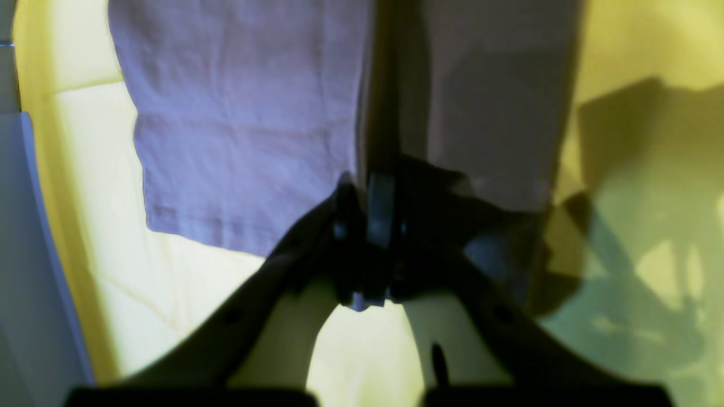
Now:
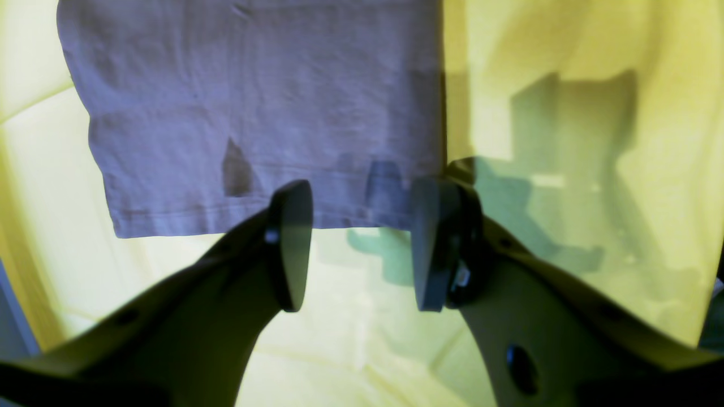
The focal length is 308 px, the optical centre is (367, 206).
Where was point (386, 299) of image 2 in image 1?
[383, 363]
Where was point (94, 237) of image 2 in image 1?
[130, 222]
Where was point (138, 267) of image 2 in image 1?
[162, 259]
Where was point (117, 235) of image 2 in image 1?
[148, 226]
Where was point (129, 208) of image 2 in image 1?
[160, 204]
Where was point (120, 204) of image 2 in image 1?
[153, 198]
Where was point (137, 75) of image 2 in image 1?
[177, 83]
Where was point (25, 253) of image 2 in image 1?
[77, 220]
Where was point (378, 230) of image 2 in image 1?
hidden
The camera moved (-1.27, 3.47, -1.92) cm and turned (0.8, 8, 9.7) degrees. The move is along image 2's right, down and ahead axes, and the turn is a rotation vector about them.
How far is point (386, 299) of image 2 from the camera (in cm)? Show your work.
Match in image 1: (383, 363)
Lens distortion: small
With the camera's turn undone = (383, 363) rotated by (-0.8, -8, -9.7) degrees = (367, 367)
Shift in y = 367 - 299 = 68 px
Pixels from centre = 367 - 206 = 161 px
Depth = (focal length · move down - pixels from centre · move ahead) / shift = (308 · 3.47 - 161 · (-1.92)) / 68 = (1068.76 - (-309.12)) / 68 = 1377.88 / 68 = 20.3 cm
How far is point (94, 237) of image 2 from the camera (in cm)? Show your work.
Match in image 1: (130, 222)
Lens distortion: small
With the camera's turn undone = (130, 222) rotated by (-0.8, -8, -9.7) degrees = (60, 278)
Shift in y = 278 - 237 = 41 px
Pixels from centre = 278 - 206 = 72 px
Depth = (focal length · move down - pixels from centre · move ahead) / shift = (308 · 3.47 - 72 · (-1.92)) / 41 = (1068.76 - (-138.24)) / 41 = 1207 / 41 = 29.4 cm
